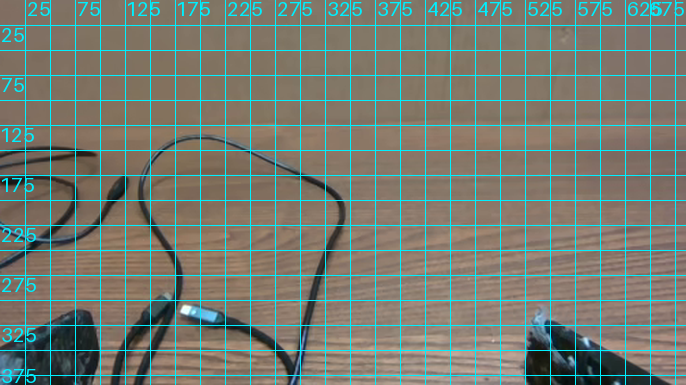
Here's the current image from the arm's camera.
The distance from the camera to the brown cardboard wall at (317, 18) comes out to 55.1 cm.
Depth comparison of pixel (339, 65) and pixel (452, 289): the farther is pixel (339, 65).
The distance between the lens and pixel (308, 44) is 56.6 cm.
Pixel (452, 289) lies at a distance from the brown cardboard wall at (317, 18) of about 37.8 cm.
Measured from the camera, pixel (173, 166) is 50.7 cm away.
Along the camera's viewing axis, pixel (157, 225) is 40.9 cm out.
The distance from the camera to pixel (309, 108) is 61.1 cm.
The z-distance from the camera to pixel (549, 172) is 49.8 cm.
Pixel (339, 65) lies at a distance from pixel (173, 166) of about 24.9 cm.
